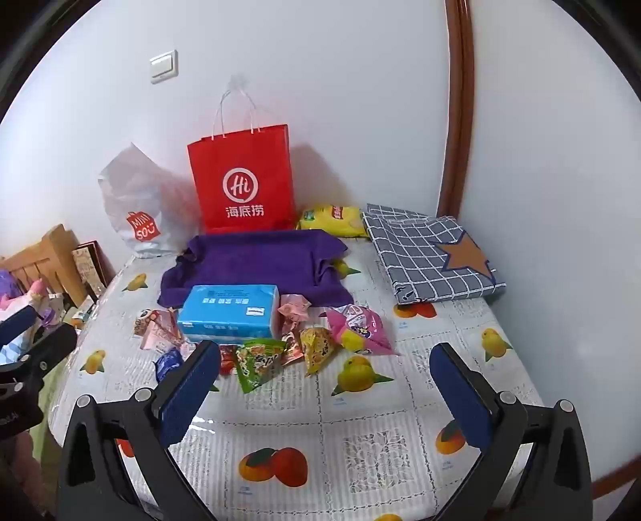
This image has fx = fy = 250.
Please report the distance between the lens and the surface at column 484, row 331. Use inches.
14.4 inches
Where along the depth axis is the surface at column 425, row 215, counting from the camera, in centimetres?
67.4 centimetres
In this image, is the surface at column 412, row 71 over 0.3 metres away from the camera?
yes
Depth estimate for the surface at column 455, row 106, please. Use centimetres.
49.0 centimetres
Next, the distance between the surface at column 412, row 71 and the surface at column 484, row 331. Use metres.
0.644 metres
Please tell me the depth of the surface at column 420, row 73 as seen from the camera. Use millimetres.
462 millimetres
